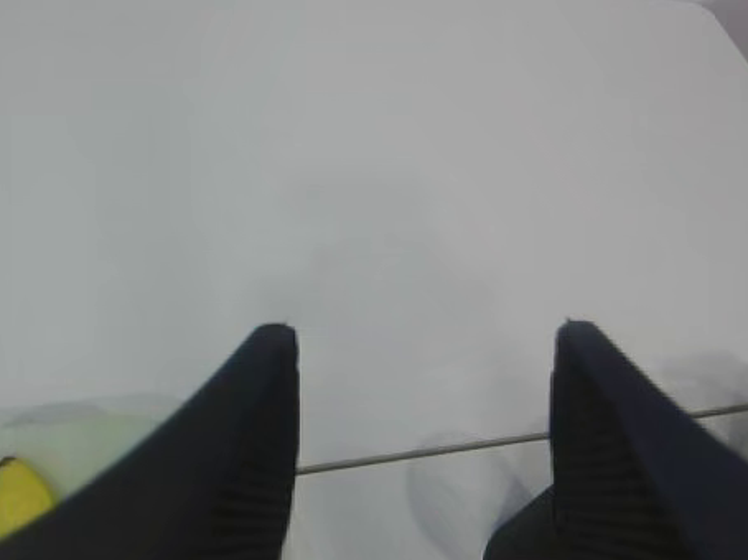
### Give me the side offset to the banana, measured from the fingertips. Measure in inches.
8.0 to the left

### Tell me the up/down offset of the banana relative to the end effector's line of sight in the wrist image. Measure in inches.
9.3 down

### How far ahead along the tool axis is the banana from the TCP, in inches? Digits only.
9.0

